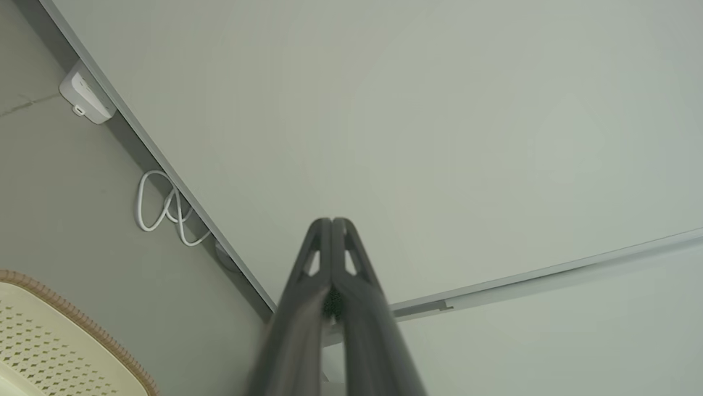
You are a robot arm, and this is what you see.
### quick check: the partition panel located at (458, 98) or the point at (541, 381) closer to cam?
The partition panel located at (458, 98)

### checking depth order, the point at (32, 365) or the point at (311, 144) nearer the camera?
The point at (32, 365)

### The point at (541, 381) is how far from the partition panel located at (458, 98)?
0.925 m

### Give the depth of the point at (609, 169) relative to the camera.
0.678 m

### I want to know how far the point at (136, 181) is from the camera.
0.704 m

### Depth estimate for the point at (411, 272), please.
0.838 m

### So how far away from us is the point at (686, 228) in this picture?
0.739 m

